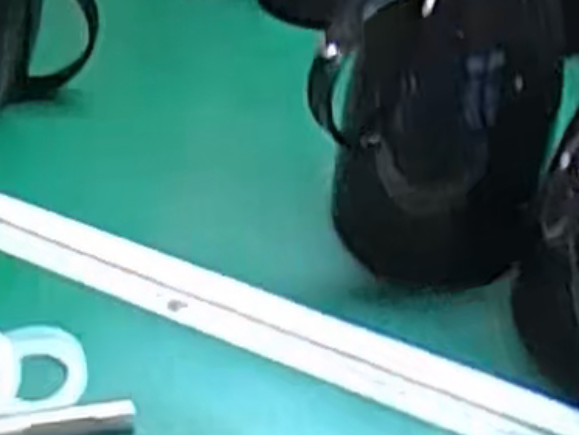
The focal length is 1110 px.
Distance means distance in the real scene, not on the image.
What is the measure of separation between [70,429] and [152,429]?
8.7cm

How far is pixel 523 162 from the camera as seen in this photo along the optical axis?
757 mm

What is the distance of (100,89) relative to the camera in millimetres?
822

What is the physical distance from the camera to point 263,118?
0.798 meters

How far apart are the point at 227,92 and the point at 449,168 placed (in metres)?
0.176

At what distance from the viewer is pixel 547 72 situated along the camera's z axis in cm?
70.6

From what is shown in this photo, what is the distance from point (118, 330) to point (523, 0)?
30.4cm

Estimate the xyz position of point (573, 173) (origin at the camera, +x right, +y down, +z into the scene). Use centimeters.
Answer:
(13.3, -2.2, 55.6)

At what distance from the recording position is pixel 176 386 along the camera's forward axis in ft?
2.080

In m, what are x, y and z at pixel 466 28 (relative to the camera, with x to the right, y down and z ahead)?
(0.101, -0.110, 0.655)

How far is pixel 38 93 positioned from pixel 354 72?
0.281 metres

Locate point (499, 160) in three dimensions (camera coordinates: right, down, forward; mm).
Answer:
(134, -38, 750)

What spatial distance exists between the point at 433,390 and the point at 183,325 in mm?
147

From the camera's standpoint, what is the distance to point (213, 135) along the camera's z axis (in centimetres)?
79.6

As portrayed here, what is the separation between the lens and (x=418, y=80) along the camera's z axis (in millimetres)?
675

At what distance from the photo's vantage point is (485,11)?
0.648 metres

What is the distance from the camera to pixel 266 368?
0.654m

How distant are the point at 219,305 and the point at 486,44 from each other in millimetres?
222
